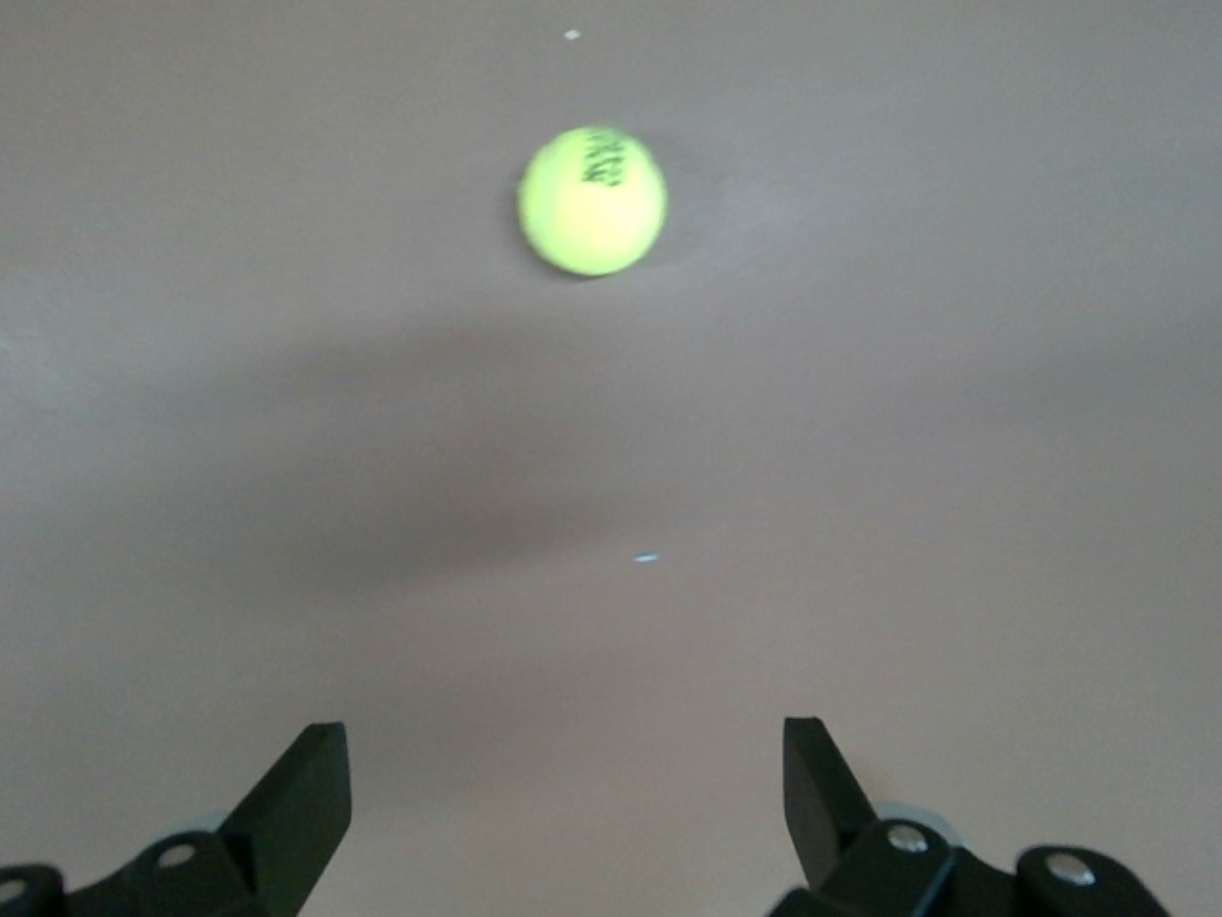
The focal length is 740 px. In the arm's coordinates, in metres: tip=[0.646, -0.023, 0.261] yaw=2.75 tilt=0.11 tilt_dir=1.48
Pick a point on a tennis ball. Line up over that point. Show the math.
Tennis ball: pixel (594, 199)
Where the gripper would land: (576, 465)
Offset right in the image ≈ 0.013 m
Offset up in the image ≈ 0.137 m
Image right, in the arm's axes = (cos(yaw), sin(yaw)) = (cos(2.75), sin(2.75)) = (-0.924, 0.382)
Image up, in the arm's axes = (-sin(yaw), cos(yaw)) = (-0.382, -0.924)
Move = offset right × image right + offset up × image up = 0.013 × (-0.924, 0.382) + 0.137 × (-0.382, -0.924) = (-0.064, -0.122) m
Goal = tip + move = (0.646, -0.023) + (-0.064, -0.122) = (0.582, -0.145) m
Length of the move = √((-0.064)² + (-0.122)²) = 0.138 m
Lined up already (within 0.02 m)? 0.138 ≥ 0.02, so no
